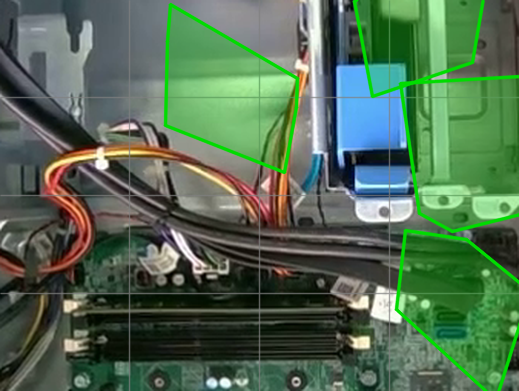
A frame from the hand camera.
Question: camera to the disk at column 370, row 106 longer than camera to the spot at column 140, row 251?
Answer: no

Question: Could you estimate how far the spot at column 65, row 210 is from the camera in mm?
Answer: 322 mm

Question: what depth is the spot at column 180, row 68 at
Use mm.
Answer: 353 mm

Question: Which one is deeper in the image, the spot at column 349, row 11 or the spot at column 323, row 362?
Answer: the spot at column 323, row 362

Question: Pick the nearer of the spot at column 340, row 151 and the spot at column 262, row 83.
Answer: the spot at column 340, row 151

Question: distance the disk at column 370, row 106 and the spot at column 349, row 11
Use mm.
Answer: 32 mm

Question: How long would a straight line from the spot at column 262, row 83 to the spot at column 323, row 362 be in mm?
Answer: 157 mm

